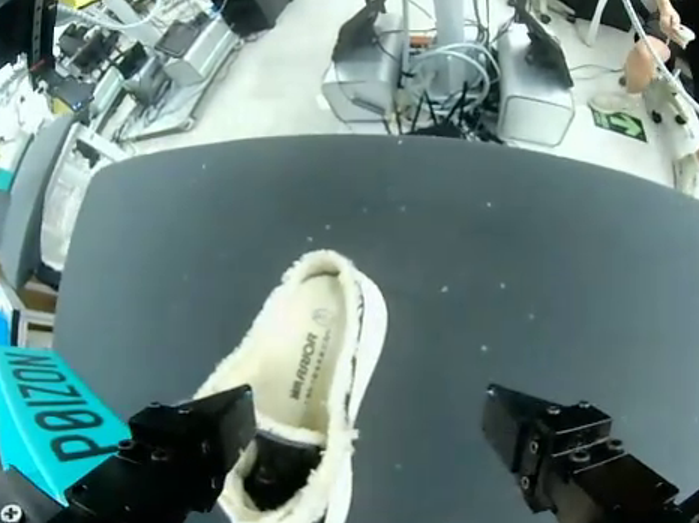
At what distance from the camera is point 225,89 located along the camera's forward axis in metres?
1.518

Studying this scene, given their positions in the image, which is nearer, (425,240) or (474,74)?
(425,240)

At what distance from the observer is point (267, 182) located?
0.989ft

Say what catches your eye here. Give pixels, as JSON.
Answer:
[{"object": "shoe", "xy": [309, 390]}]

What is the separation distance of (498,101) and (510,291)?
87.5cm

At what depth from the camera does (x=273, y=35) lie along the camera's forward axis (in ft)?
5.153

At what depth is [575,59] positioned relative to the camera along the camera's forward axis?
1.012m

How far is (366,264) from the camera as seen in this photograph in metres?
0.250

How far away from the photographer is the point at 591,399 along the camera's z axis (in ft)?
0.565

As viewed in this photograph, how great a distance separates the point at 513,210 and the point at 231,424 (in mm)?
240

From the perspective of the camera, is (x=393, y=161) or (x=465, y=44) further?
(x=465, y=44)

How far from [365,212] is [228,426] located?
0.209 meters

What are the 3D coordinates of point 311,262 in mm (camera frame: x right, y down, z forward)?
(-26, 1, 214)

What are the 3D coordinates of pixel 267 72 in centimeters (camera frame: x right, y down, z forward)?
(-44.8, -102.0, 145.1)

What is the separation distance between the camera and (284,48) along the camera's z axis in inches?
58.59

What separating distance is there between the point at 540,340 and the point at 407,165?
180 millimetres

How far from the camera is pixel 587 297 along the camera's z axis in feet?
0.636

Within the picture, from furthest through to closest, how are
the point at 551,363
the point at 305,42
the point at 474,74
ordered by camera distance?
the point at 305,42, the point at 474,74, the point at 551,363
